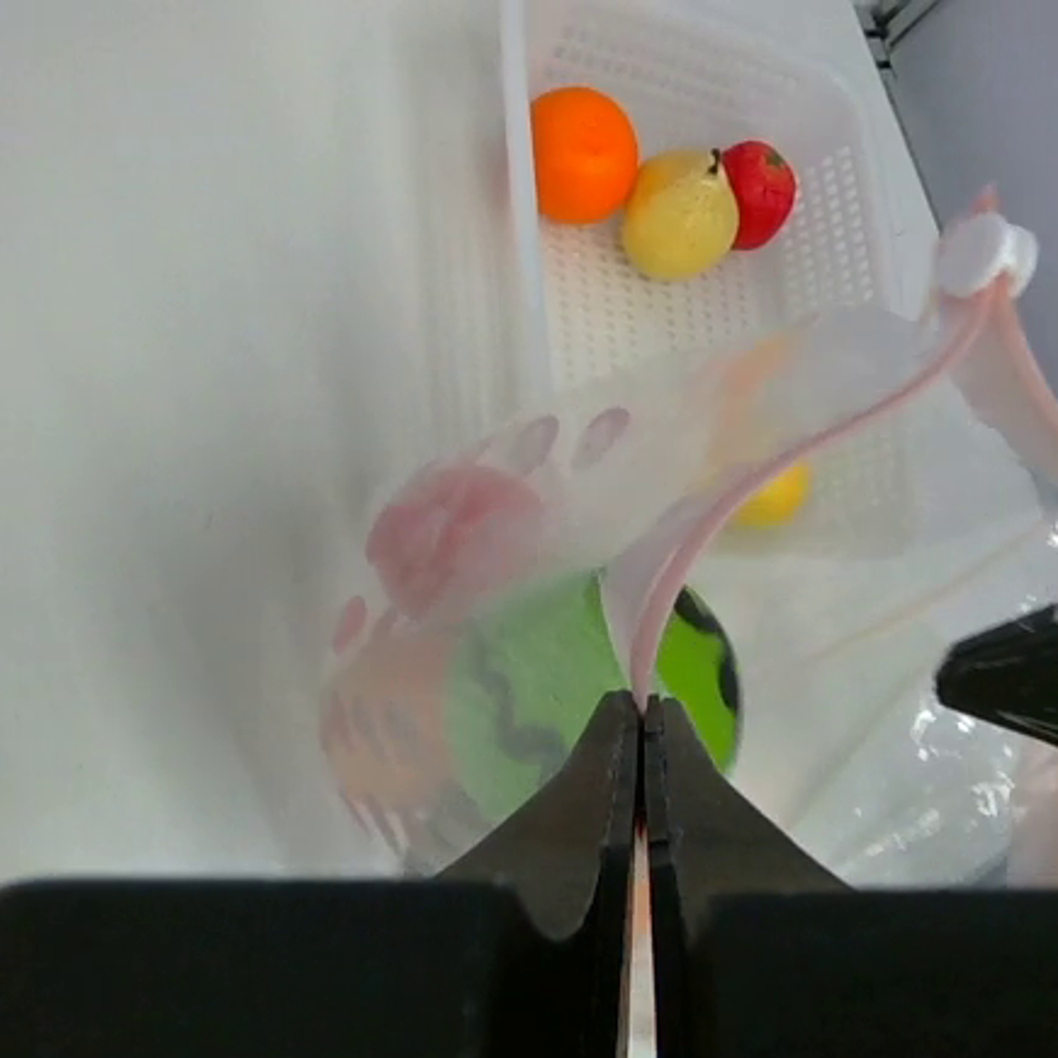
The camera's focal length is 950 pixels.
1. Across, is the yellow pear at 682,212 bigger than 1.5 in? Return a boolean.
true
